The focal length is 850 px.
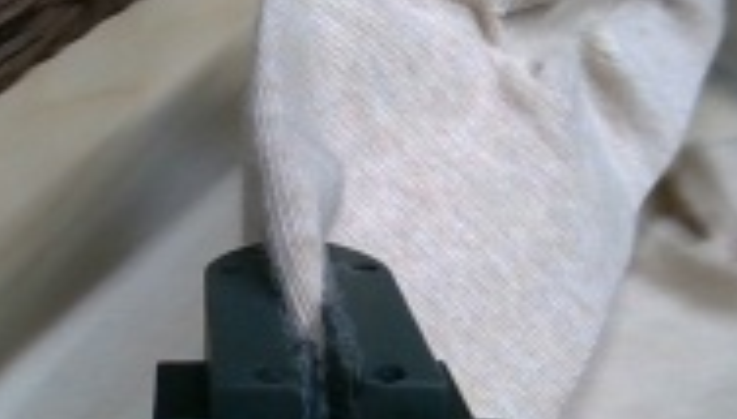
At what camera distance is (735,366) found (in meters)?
0.200

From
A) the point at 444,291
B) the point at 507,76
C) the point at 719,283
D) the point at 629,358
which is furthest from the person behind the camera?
the point at 719,283

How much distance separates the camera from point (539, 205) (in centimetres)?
14.1

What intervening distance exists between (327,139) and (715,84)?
0.569 ft

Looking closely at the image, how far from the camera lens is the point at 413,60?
0.455 feet

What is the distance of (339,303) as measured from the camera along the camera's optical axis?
0.092 m

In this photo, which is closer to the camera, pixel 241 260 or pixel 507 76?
pixel 241 260

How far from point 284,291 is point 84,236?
0.275 feet

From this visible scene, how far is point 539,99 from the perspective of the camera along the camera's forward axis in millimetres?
153

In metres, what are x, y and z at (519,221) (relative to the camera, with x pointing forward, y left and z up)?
(0.137, -0.022, -0.002)

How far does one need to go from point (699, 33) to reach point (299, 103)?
4.58 inches

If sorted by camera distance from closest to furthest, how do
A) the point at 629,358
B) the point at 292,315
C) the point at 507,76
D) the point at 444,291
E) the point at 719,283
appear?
the point at 292,315, the point at 444,291, the point at 507,76, the point at 629,358, the point at 719,283

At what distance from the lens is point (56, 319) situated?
15.1 cm

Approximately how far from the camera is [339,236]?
0.118 m

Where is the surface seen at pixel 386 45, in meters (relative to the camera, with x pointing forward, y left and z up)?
(0.136, -0.002, 0.025)

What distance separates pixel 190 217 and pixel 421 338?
0.100 metres

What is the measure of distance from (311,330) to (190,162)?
102mm

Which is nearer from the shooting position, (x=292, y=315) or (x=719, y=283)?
(x=292, y=315)

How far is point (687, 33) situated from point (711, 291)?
0.194 feet

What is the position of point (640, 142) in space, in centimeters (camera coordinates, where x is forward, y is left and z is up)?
(17.7, -5.1, 1.2)

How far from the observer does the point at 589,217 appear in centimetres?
14.8

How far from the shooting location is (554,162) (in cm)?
14.8

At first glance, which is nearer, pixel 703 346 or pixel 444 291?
pixel 444 291
